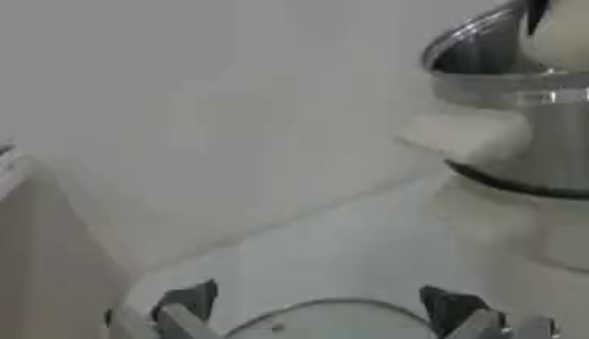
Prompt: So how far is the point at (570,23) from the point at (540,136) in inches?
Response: About 6.7 inches

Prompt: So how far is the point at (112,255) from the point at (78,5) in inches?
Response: About 13.5 inches

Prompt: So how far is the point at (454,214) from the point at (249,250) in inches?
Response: About 15.5 inches

